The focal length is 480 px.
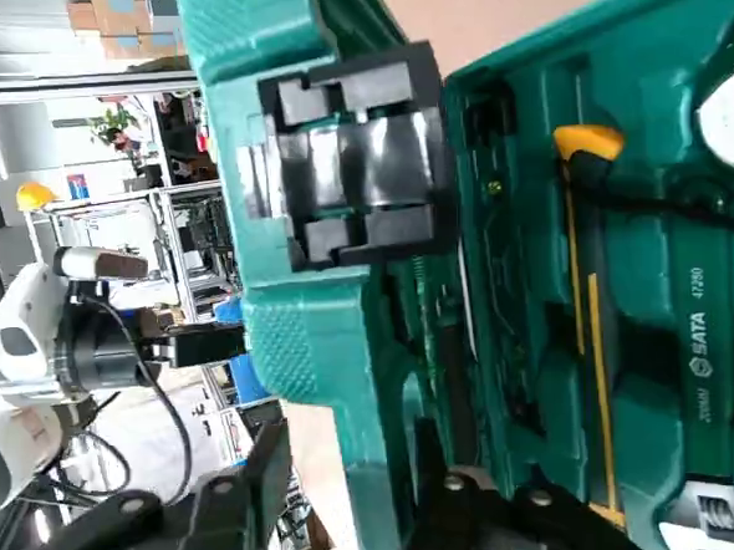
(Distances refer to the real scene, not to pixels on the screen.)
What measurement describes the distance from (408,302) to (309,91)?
0.270 feet

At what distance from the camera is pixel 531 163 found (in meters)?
0.289

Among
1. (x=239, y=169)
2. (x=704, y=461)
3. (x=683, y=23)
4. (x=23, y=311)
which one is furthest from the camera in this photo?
(x=23, y=311)

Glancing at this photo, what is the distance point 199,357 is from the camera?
0.381 metres

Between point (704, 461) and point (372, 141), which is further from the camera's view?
point (704, 461)

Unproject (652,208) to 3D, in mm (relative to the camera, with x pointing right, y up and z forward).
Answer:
(135, 31, 222)

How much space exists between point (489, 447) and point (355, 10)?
0.347m

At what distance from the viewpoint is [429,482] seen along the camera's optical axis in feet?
0.363

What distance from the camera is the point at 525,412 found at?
347 millimetres

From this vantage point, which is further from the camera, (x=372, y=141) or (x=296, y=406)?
(x=296, y=406)

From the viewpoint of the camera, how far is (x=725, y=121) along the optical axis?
0.183 meters

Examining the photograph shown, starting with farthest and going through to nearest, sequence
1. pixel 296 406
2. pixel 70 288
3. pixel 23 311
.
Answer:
pixel 296 406 > pixel 70 288 > pixel 23 311

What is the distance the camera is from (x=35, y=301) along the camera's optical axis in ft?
1.064

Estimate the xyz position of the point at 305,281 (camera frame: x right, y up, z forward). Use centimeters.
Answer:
(-1.4, -0.2, 11.2)

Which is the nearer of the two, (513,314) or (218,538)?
(218,538)

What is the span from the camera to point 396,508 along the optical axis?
0.398ft

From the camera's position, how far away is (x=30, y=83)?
1.079 metres

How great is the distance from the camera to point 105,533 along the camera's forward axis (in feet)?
0.310

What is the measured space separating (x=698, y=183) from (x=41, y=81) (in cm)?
130.9

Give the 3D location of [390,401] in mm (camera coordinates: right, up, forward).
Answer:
(6, -32, 121)

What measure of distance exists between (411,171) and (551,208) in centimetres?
21.3

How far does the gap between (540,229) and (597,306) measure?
0.058 metres

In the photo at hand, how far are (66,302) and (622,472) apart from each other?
0.376 metres
